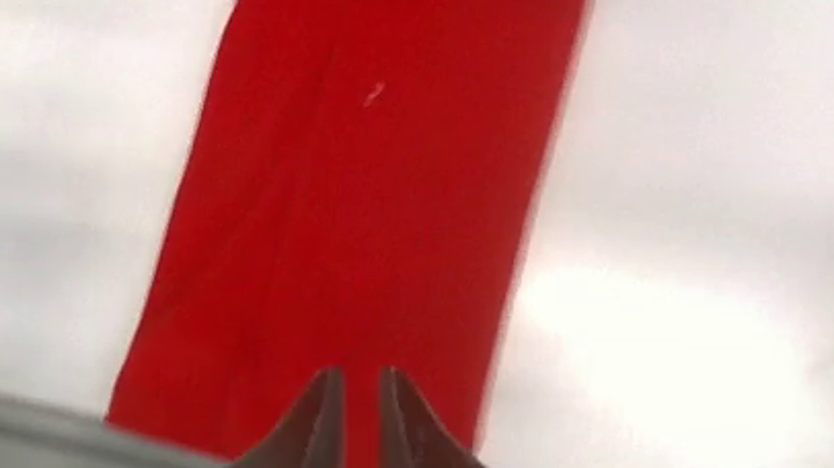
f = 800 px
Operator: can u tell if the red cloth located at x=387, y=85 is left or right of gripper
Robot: The red cloth located at x=387, y=85 lies to the gripper's right.
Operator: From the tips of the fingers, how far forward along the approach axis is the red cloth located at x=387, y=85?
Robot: For the fingertips to be even with the red cloth located at x=387, y=85, the arm must advance 25.9 centimetres.
